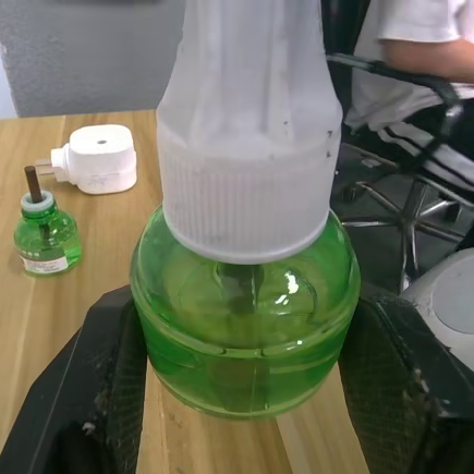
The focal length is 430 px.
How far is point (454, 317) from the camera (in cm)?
29.5
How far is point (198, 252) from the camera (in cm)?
6.3
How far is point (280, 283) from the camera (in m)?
0.066
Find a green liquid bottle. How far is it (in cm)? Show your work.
Pixel: (47, 240)
Endpoints: (38, 202), (55, 274)
Size in pixels = √((55 - 38)² + (274 - 202)²) = 74 px
Real size ≈ 5.2 cm
Distance = focal length × real size / size in pixels = 430 × 5.2 / 74 = 30.2 cm
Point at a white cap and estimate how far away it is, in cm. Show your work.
Pixel: (251, 111)
Endpoints: (158, 132), (339, 132)
Size in pixels = 339 - 158 = 181 px
Real size ≈ 2.5 cm
Distance = focal length × real size / size in pixels = 430 × 2.5 / 181 = 5.9 cm
